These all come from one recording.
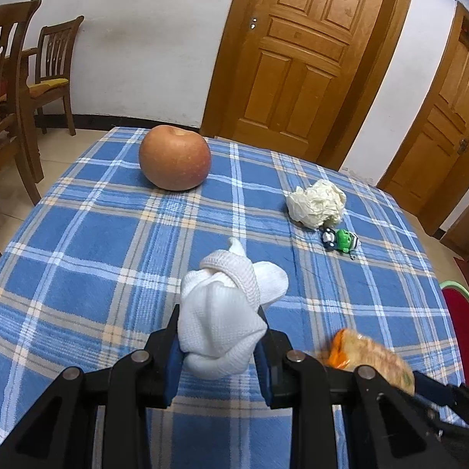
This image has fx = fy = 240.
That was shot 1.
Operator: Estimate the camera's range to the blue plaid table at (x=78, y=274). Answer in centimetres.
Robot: 16cm
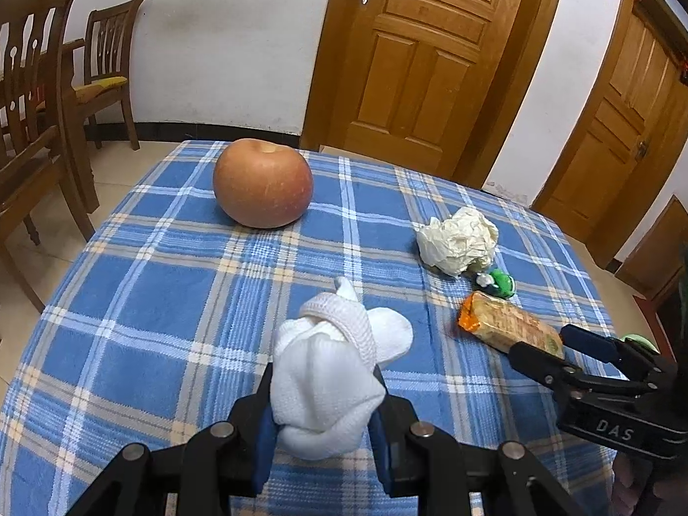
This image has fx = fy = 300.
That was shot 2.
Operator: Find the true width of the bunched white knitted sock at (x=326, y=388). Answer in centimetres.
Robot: 4cm
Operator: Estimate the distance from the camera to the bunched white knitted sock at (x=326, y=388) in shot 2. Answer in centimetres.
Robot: 9cm
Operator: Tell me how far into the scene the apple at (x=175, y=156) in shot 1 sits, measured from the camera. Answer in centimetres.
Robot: 20cm
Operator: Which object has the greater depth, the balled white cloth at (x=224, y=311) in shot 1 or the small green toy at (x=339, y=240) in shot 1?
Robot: The small green toy
